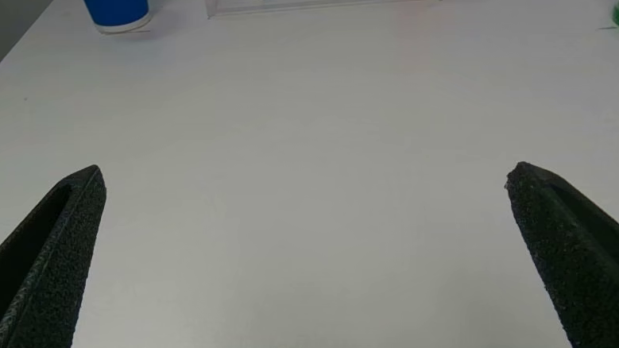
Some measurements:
point (247, 337) → the table @ (277, 175) length: 11.9 centimeters.
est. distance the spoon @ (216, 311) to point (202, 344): Not in the image.
